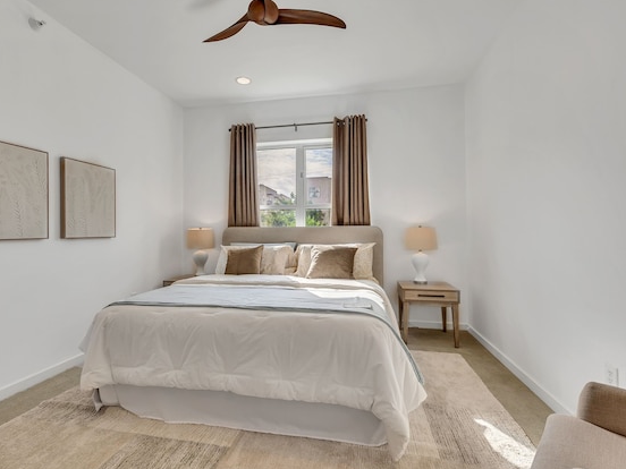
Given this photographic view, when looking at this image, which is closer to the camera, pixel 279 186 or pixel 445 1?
pixel 445 1

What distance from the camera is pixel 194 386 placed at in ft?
6.19

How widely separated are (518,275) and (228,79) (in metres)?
3.41

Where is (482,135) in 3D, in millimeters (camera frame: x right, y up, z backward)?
(1688, 992, -3424)

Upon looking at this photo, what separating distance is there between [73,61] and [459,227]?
4.17 m

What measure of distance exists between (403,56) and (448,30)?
0.49 m

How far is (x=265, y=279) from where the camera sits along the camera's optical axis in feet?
10.5

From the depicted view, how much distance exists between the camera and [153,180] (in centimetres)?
393

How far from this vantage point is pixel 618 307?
164cm

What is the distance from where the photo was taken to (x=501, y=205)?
9.76ft

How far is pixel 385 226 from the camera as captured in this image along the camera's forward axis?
161 inches

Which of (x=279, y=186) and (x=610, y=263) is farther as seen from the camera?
(x=279, y=186)

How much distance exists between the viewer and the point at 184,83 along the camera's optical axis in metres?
3.78

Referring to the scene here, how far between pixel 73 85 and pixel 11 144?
836 mm

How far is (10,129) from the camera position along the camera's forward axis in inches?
89.9

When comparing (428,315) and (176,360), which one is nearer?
(176,360)

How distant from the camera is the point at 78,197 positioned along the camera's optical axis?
9.27ft

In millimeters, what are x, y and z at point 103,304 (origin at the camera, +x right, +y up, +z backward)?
(-2009, -668, -3156)

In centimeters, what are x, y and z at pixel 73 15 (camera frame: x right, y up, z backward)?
(-186, 170, -254)

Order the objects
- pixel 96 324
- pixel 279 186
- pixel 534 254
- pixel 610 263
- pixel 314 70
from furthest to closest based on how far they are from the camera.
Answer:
pixel 279 186, pixel 314 70, pixel 534 254, pixel 96 324, pixel 610 263

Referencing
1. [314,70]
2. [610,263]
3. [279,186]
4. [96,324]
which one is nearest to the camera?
[610,263]

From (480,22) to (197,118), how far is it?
3.39m

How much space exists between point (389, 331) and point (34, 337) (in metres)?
2.60
